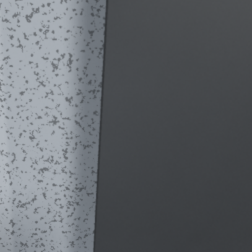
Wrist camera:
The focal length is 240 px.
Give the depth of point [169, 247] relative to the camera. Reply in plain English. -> The camera's distance to point [169, 247] comes out to 0.112 meters.
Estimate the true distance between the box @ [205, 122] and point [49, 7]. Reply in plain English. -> Straight-line distance, the box @ [205, 122] to point [49, 7]: 0.086 meters.
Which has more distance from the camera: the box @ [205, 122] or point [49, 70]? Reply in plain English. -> Comparing point [49, 70] with the box @ [205, 122], the object at greater depth is point [49, 70].
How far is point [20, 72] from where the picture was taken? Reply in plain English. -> Point [20, 72] sits 0.116 meters from the camera.
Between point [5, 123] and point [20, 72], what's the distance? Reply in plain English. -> Between point [5, 123] and point [20, 72], the distance is 0.029 meters.
